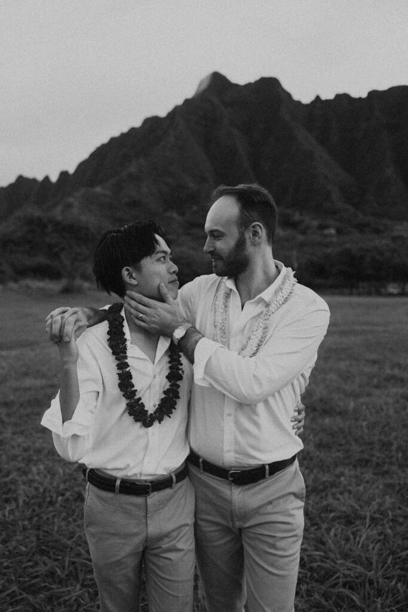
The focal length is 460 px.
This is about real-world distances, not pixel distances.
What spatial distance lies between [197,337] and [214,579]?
1.48m

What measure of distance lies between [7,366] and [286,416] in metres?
9.17

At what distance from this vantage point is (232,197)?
107 inches

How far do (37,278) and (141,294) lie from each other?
50.2 metres

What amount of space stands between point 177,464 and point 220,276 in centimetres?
112

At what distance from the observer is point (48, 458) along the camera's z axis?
5.64 metres

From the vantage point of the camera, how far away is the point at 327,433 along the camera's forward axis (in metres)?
6.37

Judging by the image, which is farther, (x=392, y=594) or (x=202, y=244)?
(x=202, y=244)

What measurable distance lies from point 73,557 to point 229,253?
112 inches

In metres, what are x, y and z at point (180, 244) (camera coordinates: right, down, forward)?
(-3.67, -9.40, 71.00)

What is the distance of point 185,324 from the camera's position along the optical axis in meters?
2.42

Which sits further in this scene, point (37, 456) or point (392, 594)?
point (37, 456)

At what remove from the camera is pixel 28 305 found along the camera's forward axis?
30578mm

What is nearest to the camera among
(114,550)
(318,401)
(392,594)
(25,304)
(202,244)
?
(114,550)

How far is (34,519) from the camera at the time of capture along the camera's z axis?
167 inches

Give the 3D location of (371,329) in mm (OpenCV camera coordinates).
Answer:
(5759, 792, 15922)

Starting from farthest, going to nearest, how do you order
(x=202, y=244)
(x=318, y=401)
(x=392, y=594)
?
(x=202, y=244) → (x=318, y=401) → (x=392, y=594)

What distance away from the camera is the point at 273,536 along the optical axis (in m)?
2.48

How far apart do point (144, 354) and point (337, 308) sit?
931 inches

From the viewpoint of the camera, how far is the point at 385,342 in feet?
41.8

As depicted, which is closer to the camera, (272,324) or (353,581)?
(272,324)

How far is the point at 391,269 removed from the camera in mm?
49312

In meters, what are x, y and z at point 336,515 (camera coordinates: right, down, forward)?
(1.24, 1.96, 4.32)
